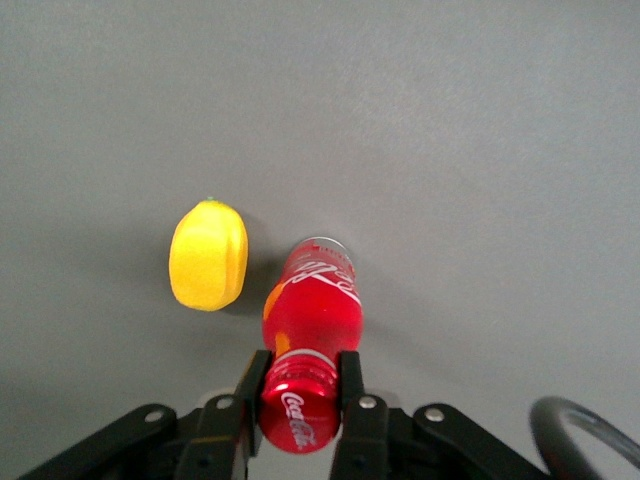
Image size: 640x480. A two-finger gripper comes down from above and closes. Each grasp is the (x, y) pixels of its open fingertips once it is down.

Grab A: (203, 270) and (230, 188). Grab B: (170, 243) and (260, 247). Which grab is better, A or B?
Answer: B

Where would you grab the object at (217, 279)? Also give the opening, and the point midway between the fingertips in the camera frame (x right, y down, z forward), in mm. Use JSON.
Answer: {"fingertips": [[169, 251], [262, 255]], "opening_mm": 66, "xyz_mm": [-77, 9, 274]}

